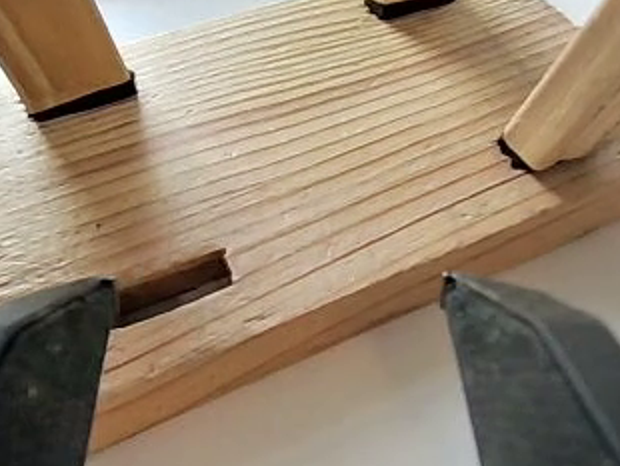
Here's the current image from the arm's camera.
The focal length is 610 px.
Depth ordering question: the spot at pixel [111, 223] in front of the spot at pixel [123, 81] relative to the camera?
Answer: yep
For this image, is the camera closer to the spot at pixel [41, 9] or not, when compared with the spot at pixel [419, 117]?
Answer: yep
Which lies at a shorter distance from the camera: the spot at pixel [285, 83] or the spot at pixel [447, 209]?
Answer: the spot at pixel [447, 209]
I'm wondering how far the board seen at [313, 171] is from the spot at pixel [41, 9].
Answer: approx. 90 millimeters
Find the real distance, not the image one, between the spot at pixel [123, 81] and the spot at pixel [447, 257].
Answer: approx. 119 millimeters
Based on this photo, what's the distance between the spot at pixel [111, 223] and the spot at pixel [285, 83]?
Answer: approx. 79 millimeters
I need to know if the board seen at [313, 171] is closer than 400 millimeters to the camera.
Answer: yep
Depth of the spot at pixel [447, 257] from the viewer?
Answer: approx. 170 millimeters
